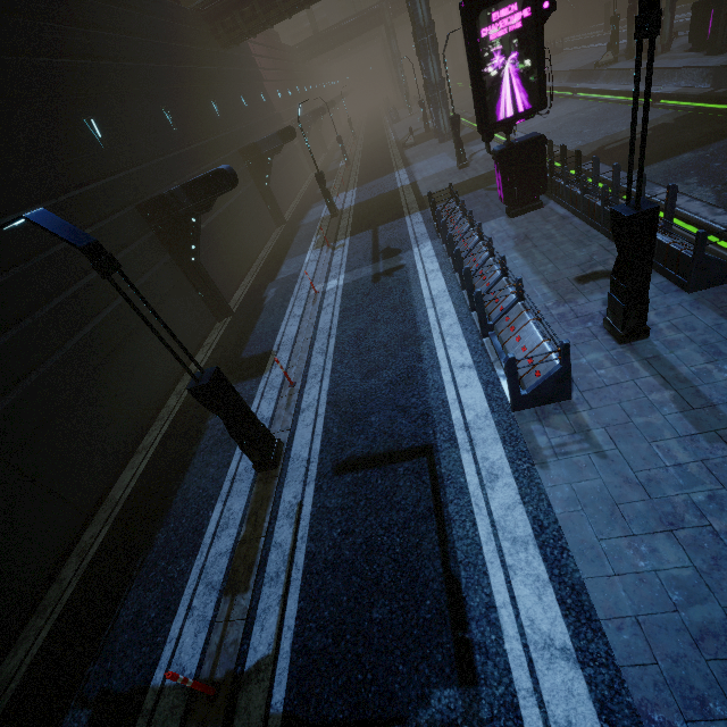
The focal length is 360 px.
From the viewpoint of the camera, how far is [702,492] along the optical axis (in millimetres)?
4660

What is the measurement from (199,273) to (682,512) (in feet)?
49.6

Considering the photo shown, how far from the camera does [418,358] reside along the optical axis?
344 inches

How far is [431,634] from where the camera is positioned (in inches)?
179

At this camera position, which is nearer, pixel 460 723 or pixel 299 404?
pixel 460 723

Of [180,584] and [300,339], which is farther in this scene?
[300,339]

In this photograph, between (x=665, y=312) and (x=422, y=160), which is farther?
(x=422, y=160)

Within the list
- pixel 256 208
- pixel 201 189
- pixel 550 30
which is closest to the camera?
pixel 201 189

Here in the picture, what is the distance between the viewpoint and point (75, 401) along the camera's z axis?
9.00 m

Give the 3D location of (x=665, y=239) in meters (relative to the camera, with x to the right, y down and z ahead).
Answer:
(6.36, -2.62, 7.66)

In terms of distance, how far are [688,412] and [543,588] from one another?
3520mm

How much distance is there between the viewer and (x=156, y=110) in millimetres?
15445

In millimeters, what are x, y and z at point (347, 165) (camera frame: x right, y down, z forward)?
(-1515, -18234, 33438)

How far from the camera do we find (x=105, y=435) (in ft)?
31.1

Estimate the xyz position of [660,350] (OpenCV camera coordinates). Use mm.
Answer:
(5315, -234, 6504)

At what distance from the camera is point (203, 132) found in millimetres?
18938

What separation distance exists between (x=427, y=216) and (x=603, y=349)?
36.4 ft

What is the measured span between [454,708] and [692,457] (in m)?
4.44

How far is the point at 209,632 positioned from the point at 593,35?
205 ft

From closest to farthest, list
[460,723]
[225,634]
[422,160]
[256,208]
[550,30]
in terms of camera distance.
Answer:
1. [460,723]
2. [225,634]
3. [256,208]
4. [422,160]
5. [550,30]

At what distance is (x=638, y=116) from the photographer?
63.4ft

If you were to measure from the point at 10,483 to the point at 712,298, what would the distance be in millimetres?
14314

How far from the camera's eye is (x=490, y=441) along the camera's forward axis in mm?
6332
